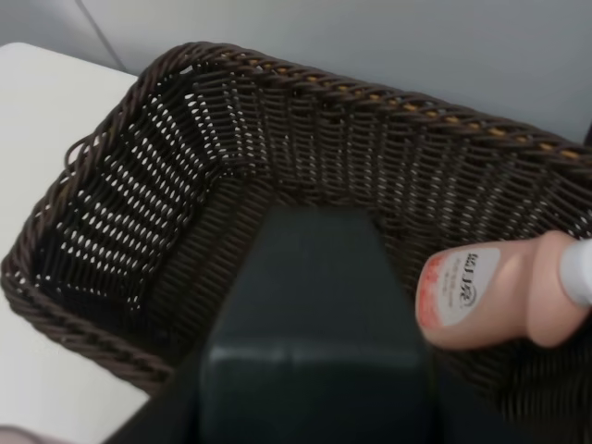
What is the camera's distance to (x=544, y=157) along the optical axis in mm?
267

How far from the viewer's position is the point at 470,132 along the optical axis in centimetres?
27.8

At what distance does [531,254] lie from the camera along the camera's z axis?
0.811 feet

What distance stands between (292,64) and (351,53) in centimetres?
5.9

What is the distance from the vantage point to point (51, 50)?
0.52 metres

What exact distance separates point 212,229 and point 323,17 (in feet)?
0.51

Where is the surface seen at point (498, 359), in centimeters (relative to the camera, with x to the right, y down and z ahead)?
(10.9, 7.2, 30.4)

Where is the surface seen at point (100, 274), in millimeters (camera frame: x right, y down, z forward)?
(-117, 29, 335)

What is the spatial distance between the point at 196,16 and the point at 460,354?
35.7 centimetres

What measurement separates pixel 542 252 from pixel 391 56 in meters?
0.17

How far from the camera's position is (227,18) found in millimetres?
389

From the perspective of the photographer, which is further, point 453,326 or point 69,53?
point 69,53

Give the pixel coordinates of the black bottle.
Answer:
[314, 325]

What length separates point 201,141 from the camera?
37.3 centimetres

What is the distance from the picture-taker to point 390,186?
0.33 m

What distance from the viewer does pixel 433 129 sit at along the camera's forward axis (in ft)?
0.95

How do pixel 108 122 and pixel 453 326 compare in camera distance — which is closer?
pixel 453 326

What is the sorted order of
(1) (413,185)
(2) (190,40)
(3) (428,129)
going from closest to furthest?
(3) (428,129) < (1) (413,185) < (2) (190,40)
